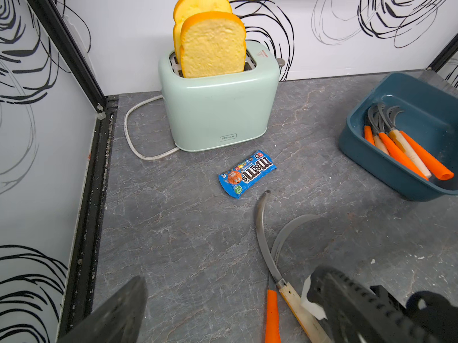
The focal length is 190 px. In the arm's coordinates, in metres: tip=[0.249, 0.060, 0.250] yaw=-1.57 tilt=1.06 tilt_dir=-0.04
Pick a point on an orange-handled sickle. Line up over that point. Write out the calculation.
Orange-handled sickle: at (273, 329)
Going straight down, the gripper lands at: (223, 300)
Error right in the image ~ 0.072 m
Error up in the image ~ -0.033 m
Image right, in the arm's axes = (cos(yaw), sin(yaw)) = (cos(-1.57), sin(-1.57)) = (0.001, -1.000)
Image up, in the arm's axes = (-sin(yaw), cos(yaw)) = (1.000, 0.001)
Move = error right * image right + error up * image up = 0.072 * (0.001, -1.000) + (-0.033) * (1.000, 0.001) = (-0.033, -0.072) m
Goal = tip + move = (0.249, 0.060) + (-0.033, -0.072) = (0.216, -0.012) m
Distance to move = sqrt((-0.033)**2 + (-0.072)**2) = 0.079 m
Lined up already (within 0.02 m)? 0.079 >= 0.02, so no
